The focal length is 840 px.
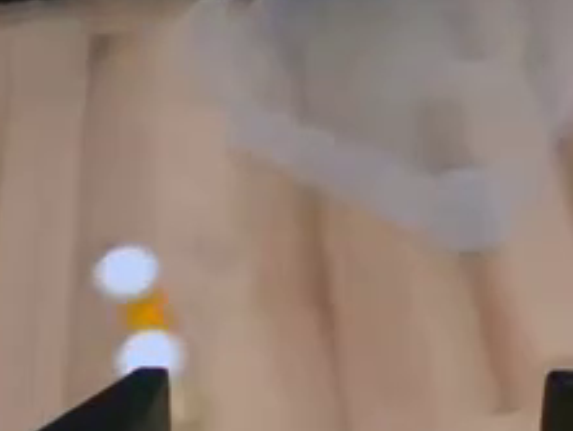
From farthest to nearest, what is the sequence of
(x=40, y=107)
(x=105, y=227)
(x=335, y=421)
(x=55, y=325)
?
1. (x=40, y=107)
2. (x=105, y=227)
3. (x=55, y=325)
4. (x=335, y=421)

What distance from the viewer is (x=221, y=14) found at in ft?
1.691

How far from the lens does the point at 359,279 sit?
448 mm

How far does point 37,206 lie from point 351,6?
242 millimetres

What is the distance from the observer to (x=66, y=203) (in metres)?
0.488

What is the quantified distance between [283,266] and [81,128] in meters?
0.161

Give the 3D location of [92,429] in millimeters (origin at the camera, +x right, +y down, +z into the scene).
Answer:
(-20, 22, 84)

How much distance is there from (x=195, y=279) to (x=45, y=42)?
0.216 meters

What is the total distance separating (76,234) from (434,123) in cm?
21.9

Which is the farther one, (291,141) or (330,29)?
(330,29)

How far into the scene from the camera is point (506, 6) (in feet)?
1.832

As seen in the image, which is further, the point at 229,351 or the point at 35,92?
the point at 35,92

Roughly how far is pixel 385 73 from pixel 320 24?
6.0 cm

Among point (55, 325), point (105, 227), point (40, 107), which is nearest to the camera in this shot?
point (55, 325)

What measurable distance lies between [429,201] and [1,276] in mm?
237

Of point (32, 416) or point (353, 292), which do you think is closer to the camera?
point (32, 416)

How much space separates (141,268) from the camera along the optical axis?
0.401m

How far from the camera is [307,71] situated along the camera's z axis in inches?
21.08

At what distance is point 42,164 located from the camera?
1.657 ft

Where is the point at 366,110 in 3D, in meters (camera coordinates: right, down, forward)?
(0.049, -0.063, 0.514)

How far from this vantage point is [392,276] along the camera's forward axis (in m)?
0.447

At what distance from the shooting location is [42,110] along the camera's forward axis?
530 mm

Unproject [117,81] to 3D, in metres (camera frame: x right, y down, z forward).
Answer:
(-0.107, -0.084, 0.541)
